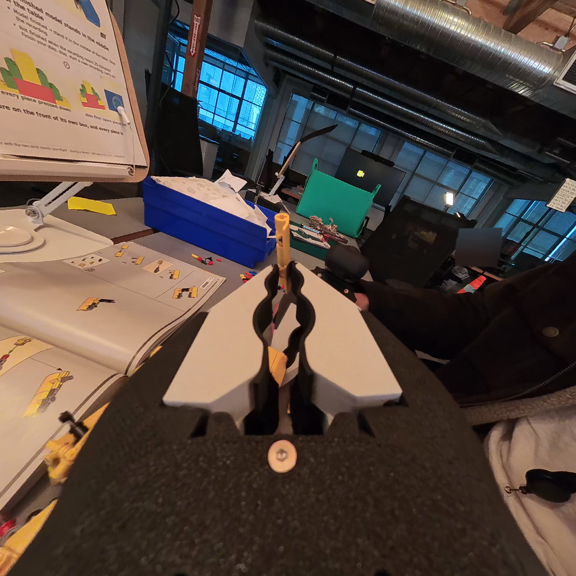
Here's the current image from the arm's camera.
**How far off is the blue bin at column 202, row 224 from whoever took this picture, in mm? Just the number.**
517

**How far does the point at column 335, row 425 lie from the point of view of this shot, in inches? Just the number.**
2.3

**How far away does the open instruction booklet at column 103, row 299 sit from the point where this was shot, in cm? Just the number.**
28.1

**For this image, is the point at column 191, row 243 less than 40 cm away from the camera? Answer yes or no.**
No.

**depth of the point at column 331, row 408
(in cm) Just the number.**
7.0

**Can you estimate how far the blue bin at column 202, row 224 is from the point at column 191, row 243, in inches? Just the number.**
2.3

